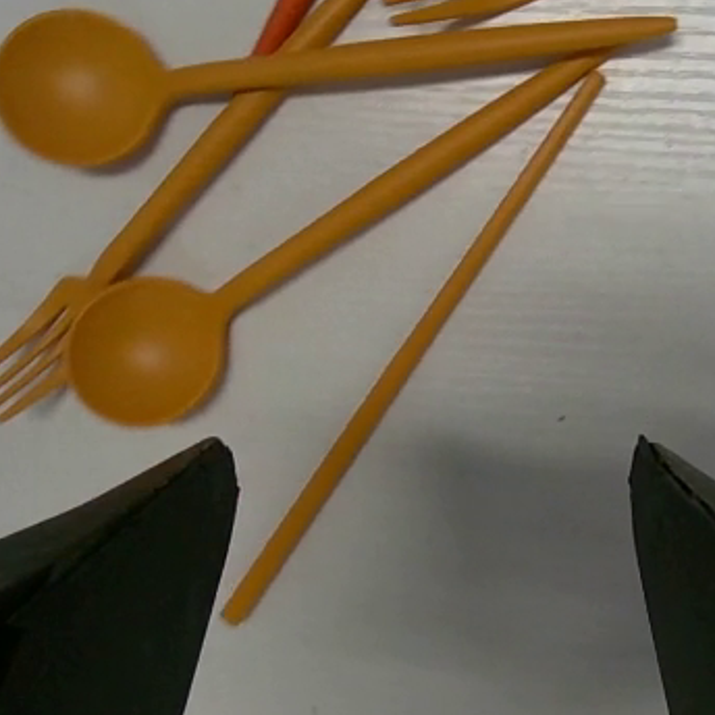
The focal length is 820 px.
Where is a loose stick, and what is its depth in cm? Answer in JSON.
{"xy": [422, 335], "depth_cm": 21.8}
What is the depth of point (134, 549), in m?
0.10
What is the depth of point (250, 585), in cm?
24.5
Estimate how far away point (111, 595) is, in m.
0.10
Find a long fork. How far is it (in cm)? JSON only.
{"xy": [21, 360], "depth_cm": 24.2}
